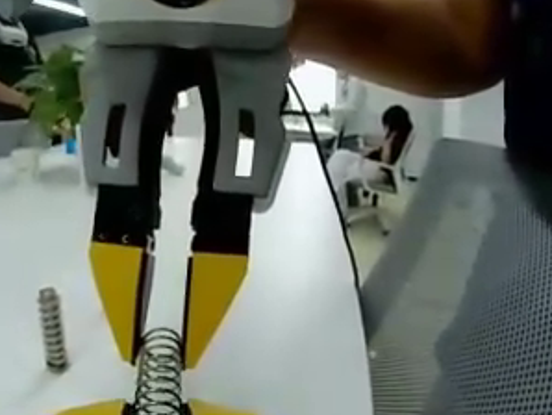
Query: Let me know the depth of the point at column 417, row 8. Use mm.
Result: 283
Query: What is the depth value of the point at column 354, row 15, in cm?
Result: 26.6
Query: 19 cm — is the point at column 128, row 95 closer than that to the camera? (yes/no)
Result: yes
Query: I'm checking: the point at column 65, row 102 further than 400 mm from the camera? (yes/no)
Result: yes
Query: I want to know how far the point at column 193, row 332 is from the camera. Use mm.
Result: 135
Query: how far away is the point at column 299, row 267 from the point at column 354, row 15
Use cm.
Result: 26.8
